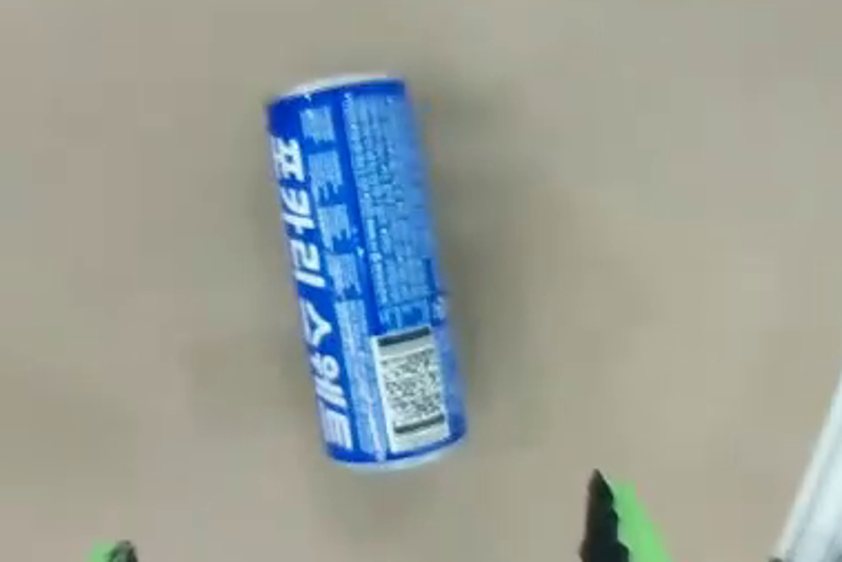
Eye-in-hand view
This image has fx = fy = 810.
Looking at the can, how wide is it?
49 mm
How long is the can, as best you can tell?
130 mm
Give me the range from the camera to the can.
262 mm
